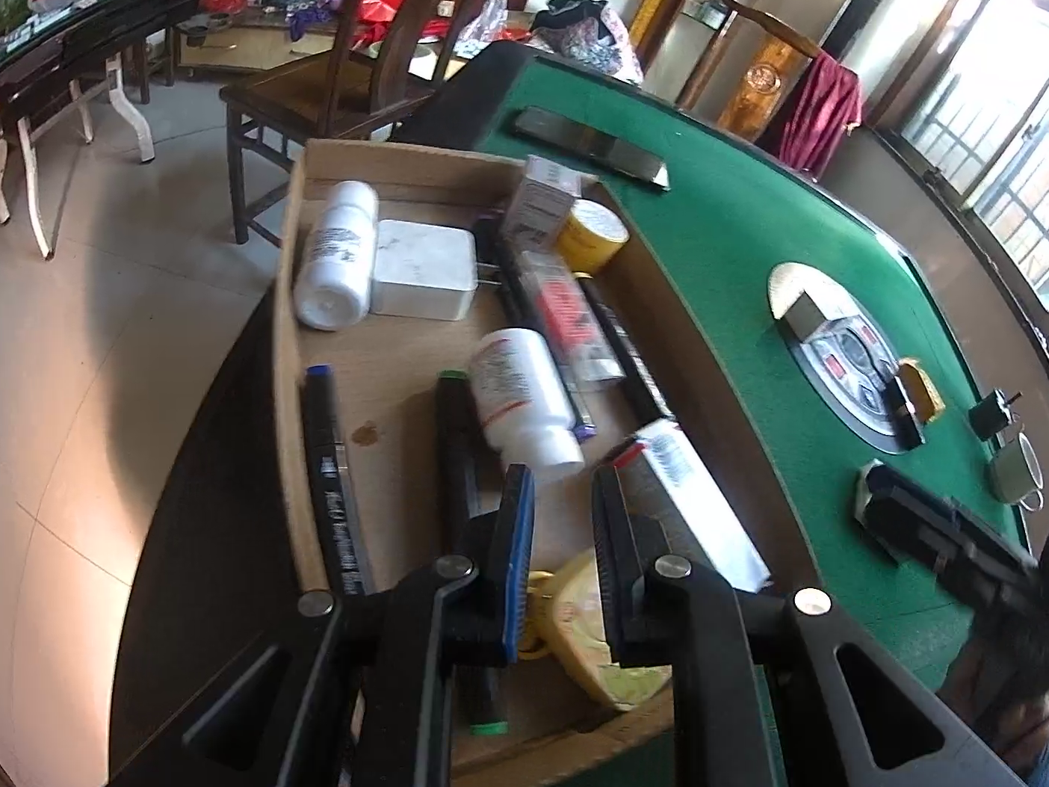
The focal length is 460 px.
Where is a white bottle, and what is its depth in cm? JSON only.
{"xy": [526, 416], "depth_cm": 17.1}
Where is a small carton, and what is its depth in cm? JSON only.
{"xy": [538, 210], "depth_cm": 26.1}
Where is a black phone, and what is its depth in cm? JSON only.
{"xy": [563, 132], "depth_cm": 41.2}
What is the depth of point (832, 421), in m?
0.314
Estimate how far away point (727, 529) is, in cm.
18.4
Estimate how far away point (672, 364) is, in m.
0.261
